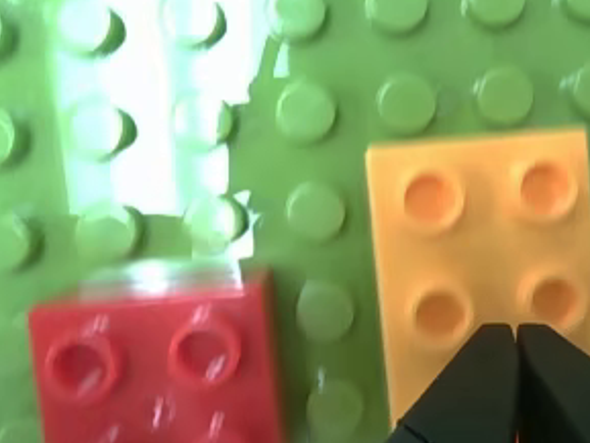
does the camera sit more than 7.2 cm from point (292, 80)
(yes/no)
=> Yes
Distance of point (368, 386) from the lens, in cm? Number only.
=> 13.6
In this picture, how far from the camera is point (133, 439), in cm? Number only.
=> 12.0
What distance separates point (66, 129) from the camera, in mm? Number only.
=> 134
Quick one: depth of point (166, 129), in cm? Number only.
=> 13.4
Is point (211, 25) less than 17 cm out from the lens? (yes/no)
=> Yes
